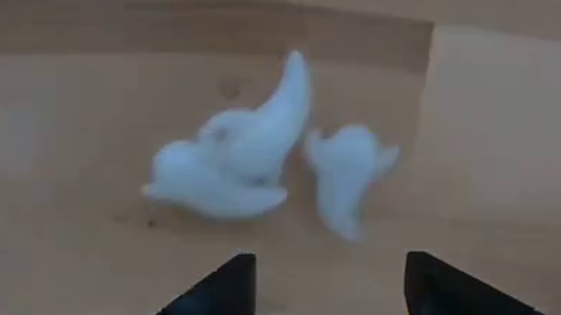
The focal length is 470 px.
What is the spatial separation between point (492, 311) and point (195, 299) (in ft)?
0.16

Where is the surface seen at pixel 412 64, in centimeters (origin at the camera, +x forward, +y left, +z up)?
(12.4, -3.4, 2.4)

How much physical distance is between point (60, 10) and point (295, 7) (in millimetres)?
55

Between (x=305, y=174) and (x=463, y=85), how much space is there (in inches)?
1.90

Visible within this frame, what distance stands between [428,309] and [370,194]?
44mm

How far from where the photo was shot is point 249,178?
0.12 meters

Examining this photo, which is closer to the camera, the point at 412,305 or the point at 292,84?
the point at 412,305

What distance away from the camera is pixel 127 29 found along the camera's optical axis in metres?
0.12

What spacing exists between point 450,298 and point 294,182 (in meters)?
0.06

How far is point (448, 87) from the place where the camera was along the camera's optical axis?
12.6 cm

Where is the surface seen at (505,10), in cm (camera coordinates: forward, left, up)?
(12.3, -5.8, 3.8)

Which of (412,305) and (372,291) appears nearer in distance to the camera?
(412,305)

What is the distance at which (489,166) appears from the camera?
0.13 meters

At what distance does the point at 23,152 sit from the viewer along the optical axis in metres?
0.12

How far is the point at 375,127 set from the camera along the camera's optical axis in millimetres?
126

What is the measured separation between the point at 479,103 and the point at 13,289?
0.14 meters

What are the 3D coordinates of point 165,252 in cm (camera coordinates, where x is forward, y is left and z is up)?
(12.6, 3.1, -2.6)

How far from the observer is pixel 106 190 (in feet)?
0.40

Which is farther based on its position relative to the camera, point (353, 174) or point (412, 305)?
point (353, 174)

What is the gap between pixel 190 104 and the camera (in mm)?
120

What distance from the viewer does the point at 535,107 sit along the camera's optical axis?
12.9 centimetres
